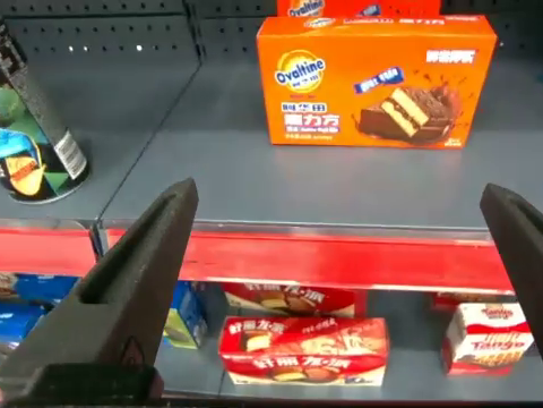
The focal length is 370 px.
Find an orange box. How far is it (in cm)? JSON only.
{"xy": [375, 79], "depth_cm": 32.1}
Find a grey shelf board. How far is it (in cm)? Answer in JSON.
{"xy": [336, 187], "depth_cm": 32.3}
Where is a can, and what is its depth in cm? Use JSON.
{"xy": [13, 130], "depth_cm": 27.7}
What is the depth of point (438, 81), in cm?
31.8
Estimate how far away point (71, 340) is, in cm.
6.7
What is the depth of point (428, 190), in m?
0.315
